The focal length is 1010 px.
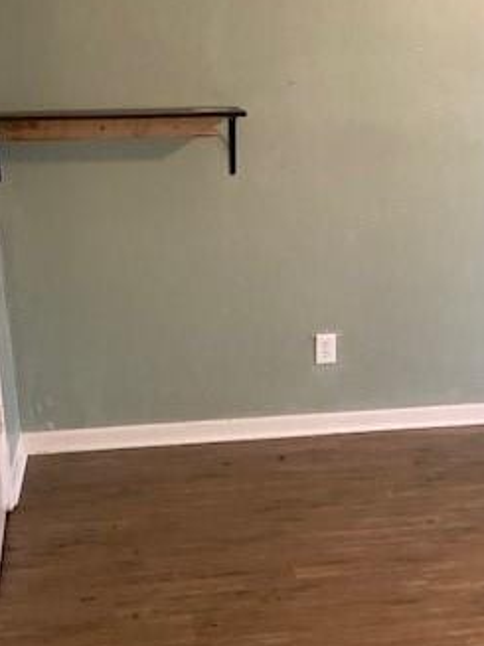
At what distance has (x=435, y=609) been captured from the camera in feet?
8.99

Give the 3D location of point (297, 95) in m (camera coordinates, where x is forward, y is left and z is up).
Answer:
(3.69, -0.20, 0.80)

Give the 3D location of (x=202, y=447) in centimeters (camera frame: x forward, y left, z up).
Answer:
(386, 15, -48)

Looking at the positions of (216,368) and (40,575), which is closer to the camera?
(40,575)

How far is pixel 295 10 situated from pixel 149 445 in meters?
1.66

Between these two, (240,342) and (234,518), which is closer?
(234,518)

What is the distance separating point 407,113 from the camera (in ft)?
12.3

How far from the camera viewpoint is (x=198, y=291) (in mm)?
3795

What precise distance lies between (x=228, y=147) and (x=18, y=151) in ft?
2.41

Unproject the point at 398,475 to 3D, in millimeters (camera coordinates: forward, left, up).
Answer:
(3590, -559, -545)

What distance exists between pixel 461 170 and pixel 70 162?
143 cm

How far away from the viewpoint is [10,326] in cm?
372

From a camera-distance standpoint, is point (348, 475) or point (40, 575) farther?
point (348, 475)

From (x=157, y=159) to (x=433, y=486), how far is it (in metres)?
1.52

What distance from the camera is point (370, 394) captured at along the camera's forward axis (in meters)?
3.99

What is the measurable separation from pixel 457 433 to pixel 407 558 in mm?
1047

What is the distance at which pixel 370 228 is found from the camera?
3.83 metres

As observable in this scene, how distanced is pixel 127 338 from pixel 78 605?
4.11ft

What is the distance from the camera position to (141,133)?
11.5 feet

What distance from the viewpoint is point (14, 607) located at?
9.13 feet

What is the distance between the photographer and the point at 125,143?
3.66m
